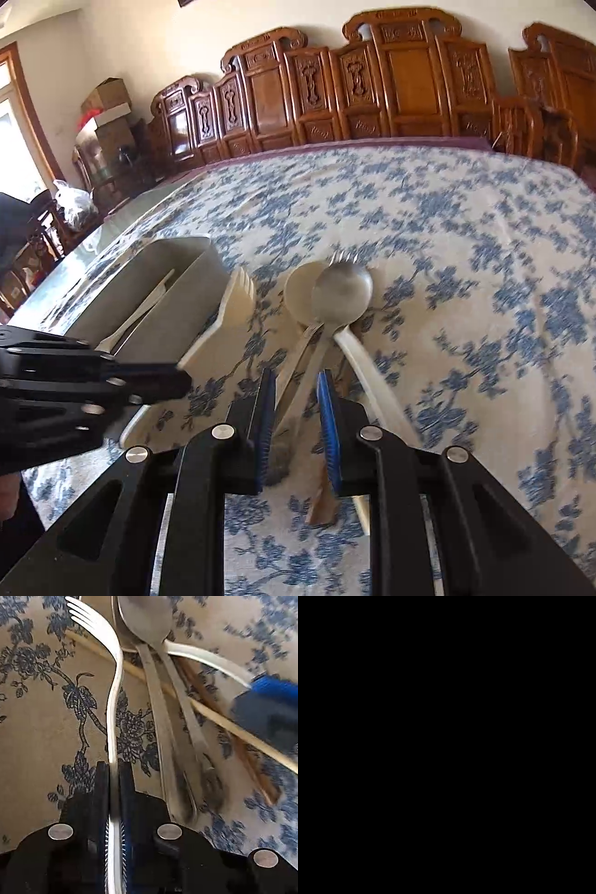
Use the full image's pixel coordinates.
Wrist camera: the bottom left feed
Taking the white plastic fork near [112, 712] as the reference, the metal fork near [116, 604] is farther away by 0.035 m.
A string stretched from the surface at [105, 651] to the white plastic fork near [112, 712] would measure 0.067 m.
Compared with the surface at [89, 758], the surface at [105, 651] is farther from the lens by 0.027 m.
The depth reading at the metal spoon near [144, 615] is 0.193 m.
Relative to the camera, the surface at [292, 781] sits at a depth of 0.199 m.
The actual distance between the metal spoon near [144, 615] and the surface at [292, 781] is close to 0.154 m.
